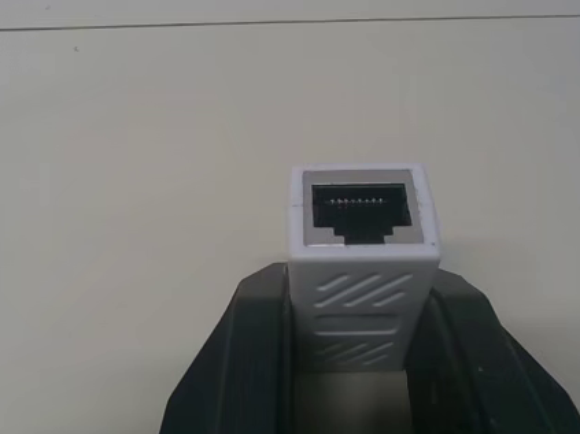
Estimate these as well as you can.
In this picture, how far from the camera is the white coupler located at x=361, y=248? Answer in cm.
Answer:
7.3 centimeters.
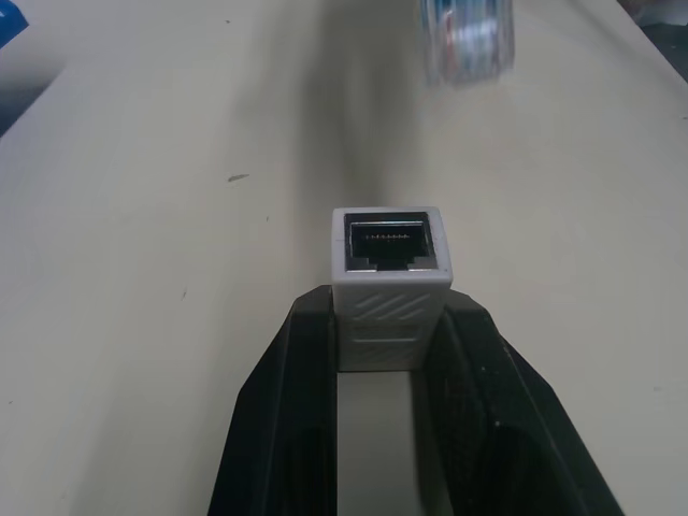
In this picture, how far from the camera is the surface at x=486, y=442? Answer in cm.
Answer:
6.0 centimeters.
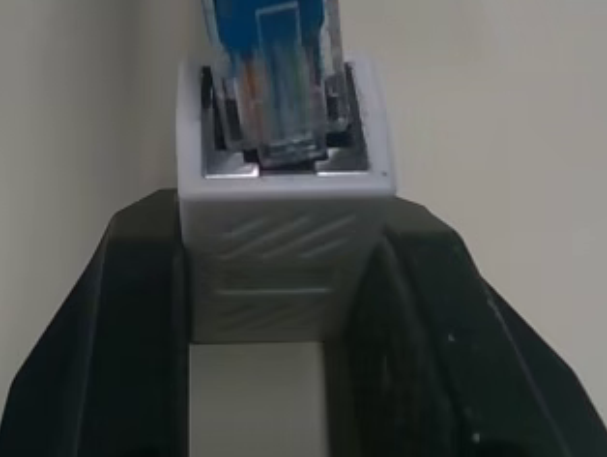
In this picture, how far from the camera is the white coupler located at x=283, y=206? Answer in cm.
Answer:
7.4 centimeters.
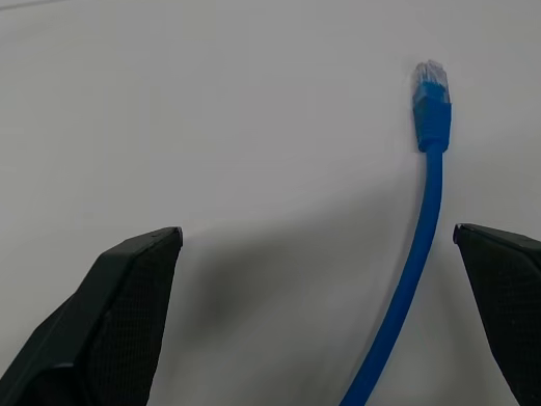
In this picture, how far from the camera is the surface at x=313, y=371? Answer in cm.
Answer:
10.1 centimeters.
